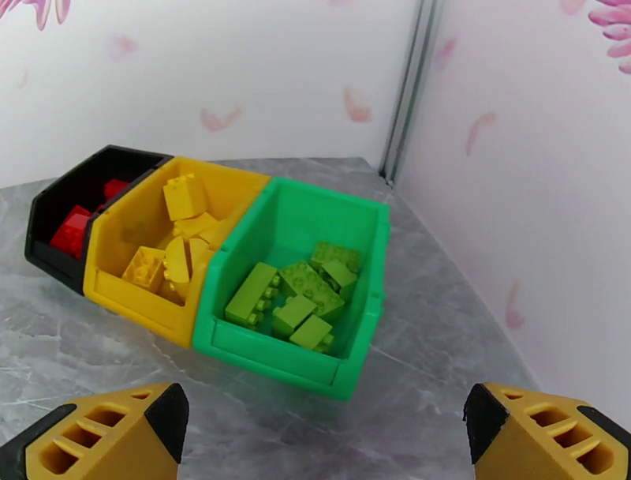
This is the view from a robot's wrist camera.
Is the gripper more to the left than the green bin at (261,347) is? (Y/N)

N

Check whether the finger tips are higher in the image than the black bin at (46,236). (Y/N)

N.

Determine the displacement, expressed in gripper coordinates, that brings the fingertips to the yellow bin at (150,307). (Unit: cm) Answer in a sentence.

Move the gripper 13.6 cm left, 6.4 cm down and 12.1 cm forward.

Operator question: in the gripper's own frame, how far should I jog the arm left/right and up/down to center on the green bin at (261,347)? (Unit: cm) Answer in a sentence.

In the tool frame, pointing the fingers straight at the green bin at (261,347) calls for a shift of 4.5 cm left and 7.9 cm down.

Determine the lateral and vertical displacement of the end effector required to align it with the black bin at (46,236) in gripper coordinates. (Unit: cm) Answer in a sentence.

The in-plane displacement from the gripper axis to the black bin at (46,236) amounts to 31.2 cm left and 3.3 cm down.

